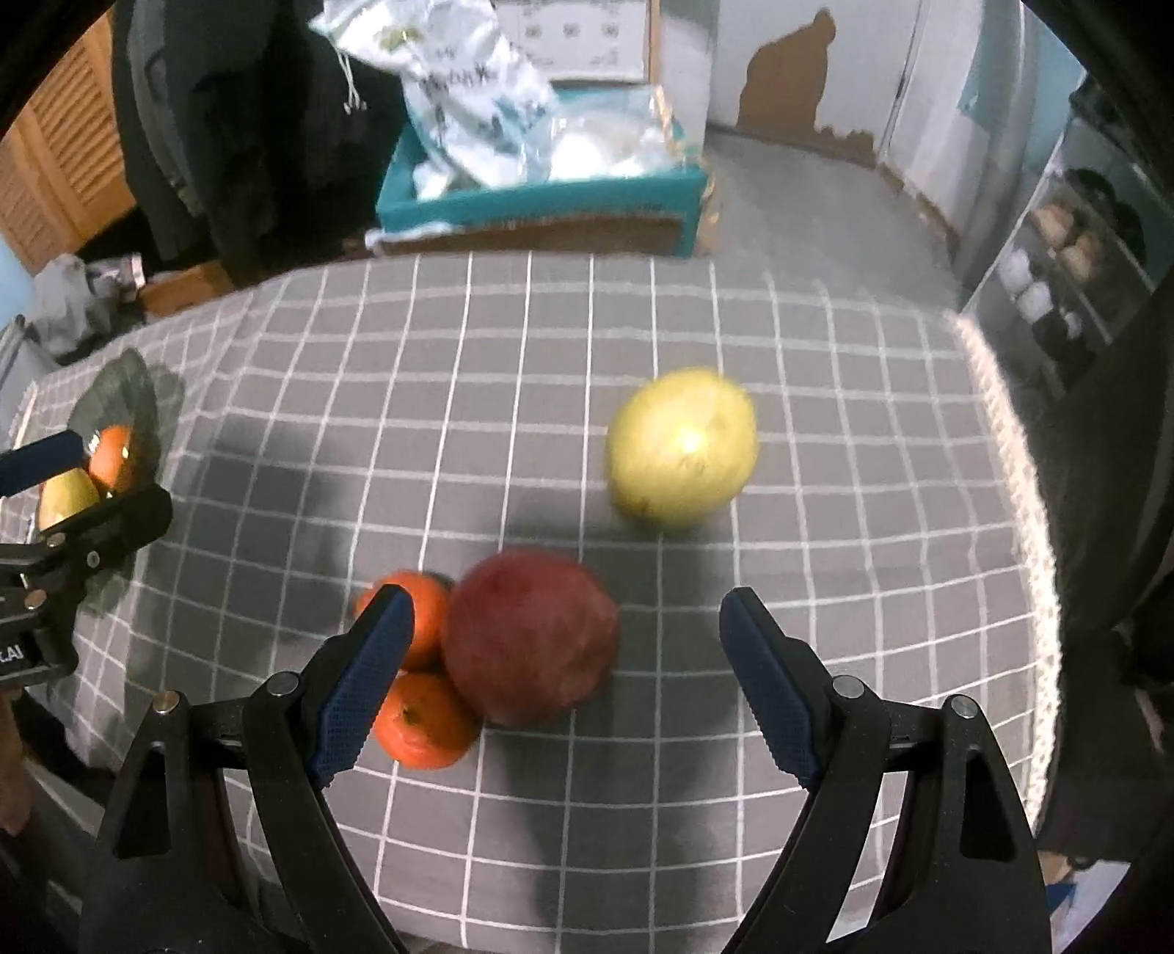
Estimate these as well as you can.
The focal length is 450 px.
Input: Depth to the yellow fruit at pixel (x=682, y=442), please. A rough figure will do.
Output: 7 in.
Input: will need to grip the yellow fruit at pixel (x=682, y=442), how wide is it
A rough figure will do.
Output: 3 in.
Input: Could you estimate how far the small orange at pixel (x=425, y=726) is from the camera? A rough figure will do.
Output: 6 in.
